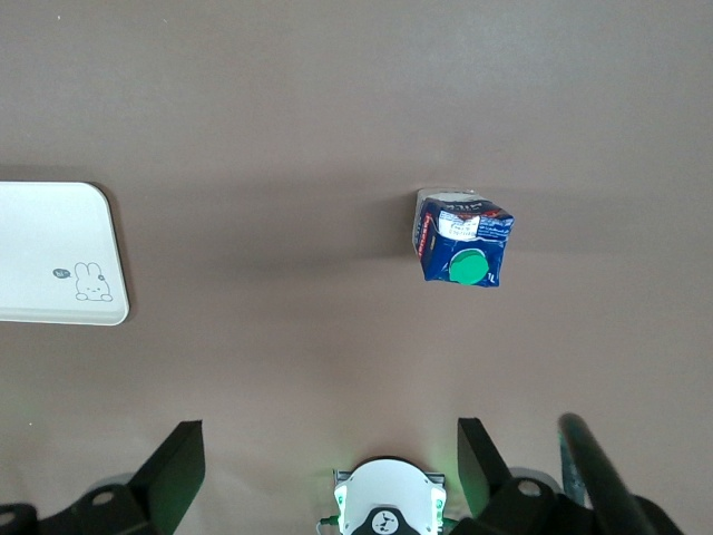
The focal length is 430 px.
* **the spot at pixel (x=294, y=484) z distance from camera:** 75.7 cm
* **lens-to-spot at pixel (x=344, y=108) distance:** 52.9 cm
* **the spot at pixel (x=664, y=177) distance to camera:** 52.2 cm
* **range to the spot at pixel (x=238, y=208):** 58.7 cm
* **lens-to-spot at pixel (x=513, y=301) distance:** 59.7 cm
* **viewer distance to the spot at pixel (x=357, y=201):** 56.8 cm
